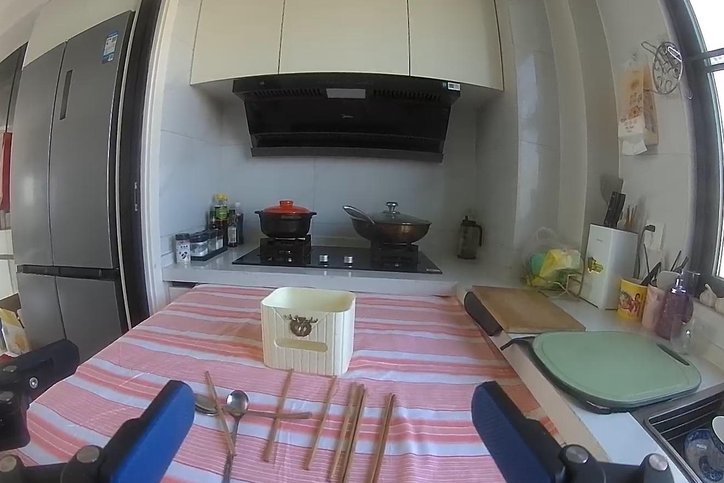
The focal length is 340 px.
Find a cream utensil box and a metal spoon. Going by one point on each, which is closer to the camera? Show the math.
Cream utensil box: at (308, 327), depth: about 57.3 cm
Metal spoon: at (238, 401), depth: about 47.5 cm
Comparison: 47.5 < 57.3
Answer: metal spoon
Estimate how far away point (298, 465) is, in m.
0.38
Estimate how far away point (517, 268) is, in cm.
108.4
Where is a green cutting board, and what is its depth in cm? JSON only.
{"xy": [609, 369], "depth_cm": 43.0}
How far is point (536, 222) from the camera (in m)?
1.04
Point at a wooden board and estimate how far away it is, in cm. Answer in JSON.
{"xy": [518, 310], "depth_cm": 72.0}
